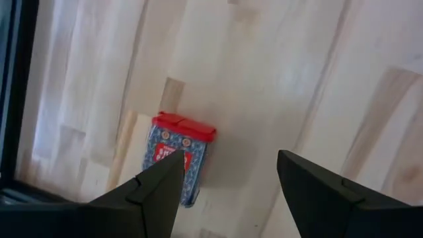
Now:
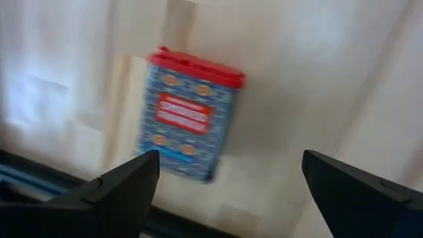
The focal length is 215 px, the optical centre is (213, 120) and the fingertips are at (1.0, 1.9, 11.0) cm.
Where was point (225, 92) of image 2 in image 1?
[201, 144]
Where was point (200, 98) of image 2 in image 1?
[184, 147]
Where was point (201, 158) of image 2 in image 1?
[184, 188]
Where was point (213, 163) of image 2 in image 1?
[192, 192]
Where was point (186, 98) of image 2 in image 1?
[174, 147]
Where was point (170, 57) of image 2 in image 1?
[166, 120]
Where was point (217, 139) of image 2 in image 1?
[195, 175]
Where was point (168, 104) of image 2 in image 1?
[162, 150]
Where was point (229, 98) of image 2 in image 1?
[203, 148]
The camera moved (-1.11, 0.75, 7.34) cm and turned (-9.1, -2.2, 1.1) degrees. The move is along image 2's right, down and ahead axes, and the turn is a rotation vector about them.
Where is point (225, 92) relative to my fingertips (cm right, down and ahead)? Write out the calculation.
In image 1: (201, 144)
Lens distortion: small
Without the rotation = (201, 144) rotated by (9.1, 2.2, -1.1) degrees = (209, 110)
Shift in y = 110 - 92 = 18 px
Pixels from centre = 110 - 120 = -10 px
Depth = (focal length · move down - pixels from centre · move ahead) / shift = (215 · 0.75 - (-10) · 7.34) / 18 = (161.25 - (-73.4)) / 18 = 234.65 / 18 = 13.0 cm
Right of the camera = (x - centre x) · depth / focal length = (225 - 213) · 13.0 / 215 = 0.7 cm
Down from the camera = (y - centre y) · depth / focal length = (92 - 120) · 13.0 / 215 = -1.7 cm
Offset = (right, down, depth) - fingertips = (0.7, -1.7, 13.0) - (1.0, 1.9, 11.0) = (-0.3, -3.6, 2.0) cm
Between the fingers? no
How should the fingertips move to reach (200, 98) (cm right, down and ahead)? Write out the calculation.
In image 1: (184, 147)
Lens distortion: small
Without the rotation = (184, 147) rotated by (9.1, 2.2, -1.1) degrees = (193, 113)
Shift in y = 113 - 98 = 15 px
Pixels from centre = 113 - 120 = -7 px
Depth = (focal length · move down - pixels from centre · move ahead) / shift = (215 · 0.75 - (-7) · 7.34) / 15 = (161.25 - (-51.38)) / 15 = 212.63 / 15 = 14.2 cm
Right of the camera = (x - centre x) · depth / focal length = (200 - 213) · 14.2 / 215 = -0.9 cm
Down from the camera = (y - centre y) · depth / focal length = (98 - 120) · 14.2 / 215 = -1.5 cm
Offset = (right, down, depth) - fingertips = (-0.9, -1.5, 14.2) - (1.0, 1.9, 11.0) = (-1.9, -3.4, 3.2) cm
Between the fingers? no
